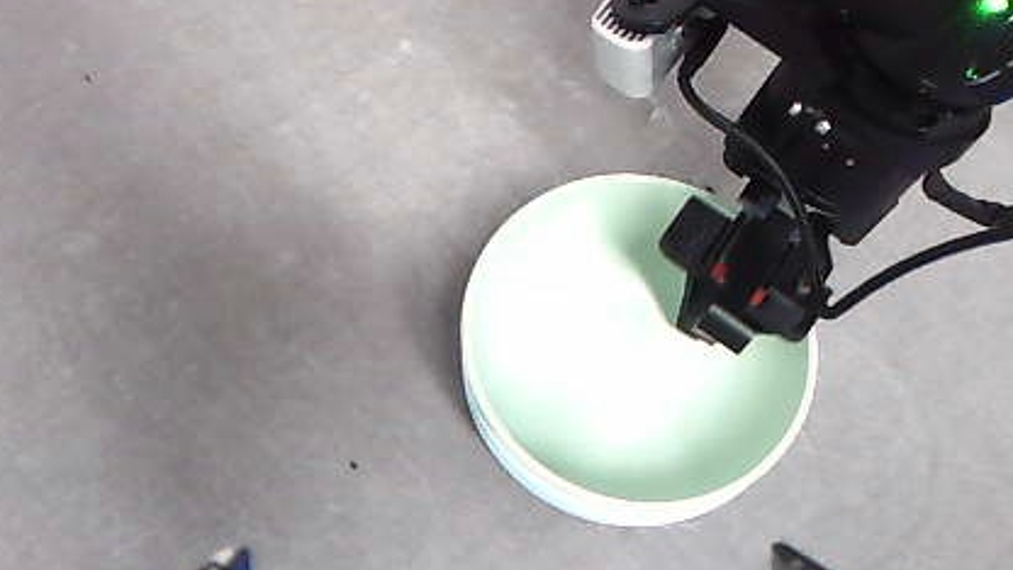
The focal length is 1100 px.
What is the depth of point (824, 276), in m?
0.390
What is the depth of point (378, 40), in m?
0.565
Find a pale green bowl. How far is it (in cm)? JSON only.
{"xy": [631, 422], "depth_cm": 45.7}
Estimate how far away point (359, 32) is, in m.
0.567
